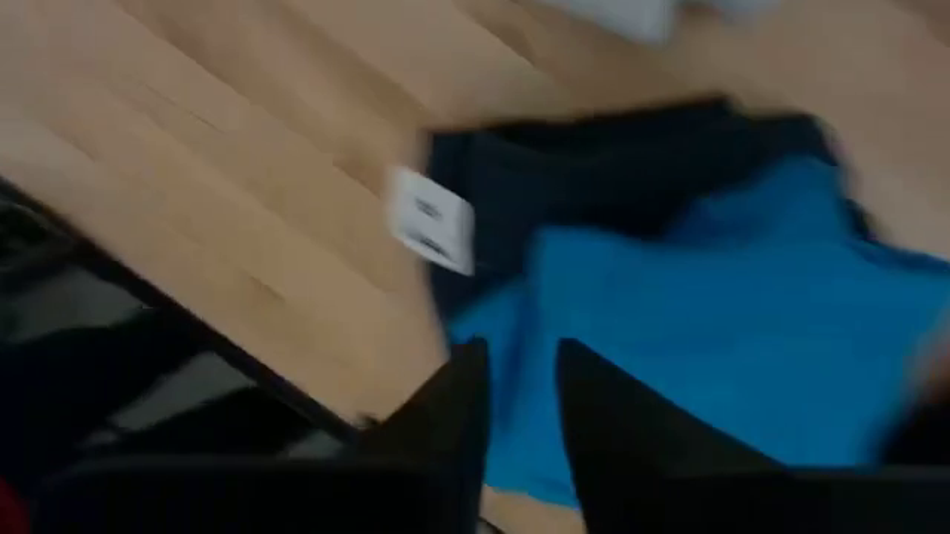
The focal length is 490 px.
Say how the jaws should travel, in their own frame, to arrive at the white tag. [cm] left by 3.3cm, up by 0.1cm, forward by 12.3cm
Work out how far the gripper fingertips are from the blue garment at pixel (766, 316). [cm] 8.8cm
